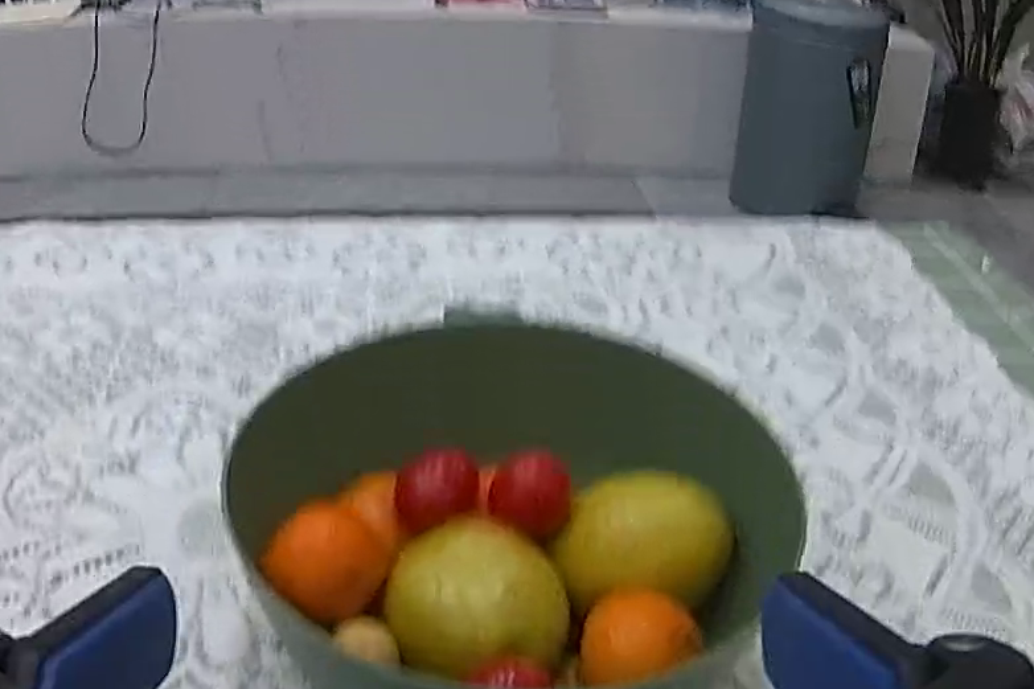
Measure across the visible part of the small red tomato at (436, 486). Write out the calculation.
Actual size ≈ 3.3 cm
Edge pixels: (394, 506), (476, 469)
Apparent size = √((476 - 394)² + (506 - 469)²) = 90 px
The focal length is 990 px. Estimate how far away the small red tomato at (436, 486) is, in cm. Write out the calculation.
Distance from the camera = focal length · actual size / apparent size = 990 · 3.3 / 90 = 36.3 cm
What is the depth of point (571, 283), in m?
0.62
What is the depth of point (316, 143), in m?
1.85
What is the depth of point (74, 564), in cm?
39.3
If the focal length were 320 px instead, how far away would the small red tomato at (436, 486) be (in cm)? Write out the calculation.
Distance from the camera = focal length · actual size / apparent size = 320 · 3.3 / 90 = 11.7 cm
